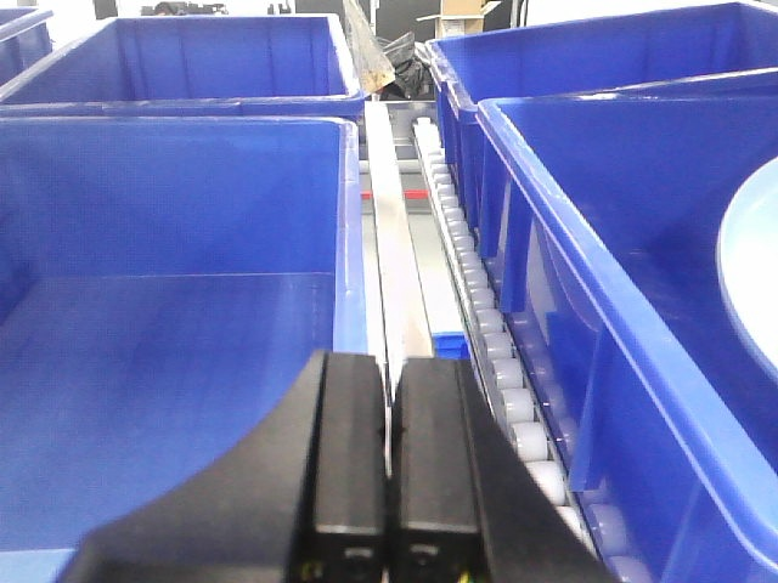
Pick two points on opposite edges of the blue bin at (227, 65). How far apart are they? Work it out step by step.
Real size ≈ 35.9 cm
Edge pixels: (38, 64), (353, 66)
Size in pixels = sqrt((353 - 38)^2 + (66 - 64)^2) = 315 px
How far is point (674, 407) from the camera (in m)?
0.233
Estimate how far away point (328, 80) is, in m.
0.958
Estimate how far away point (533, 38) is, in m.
0.881
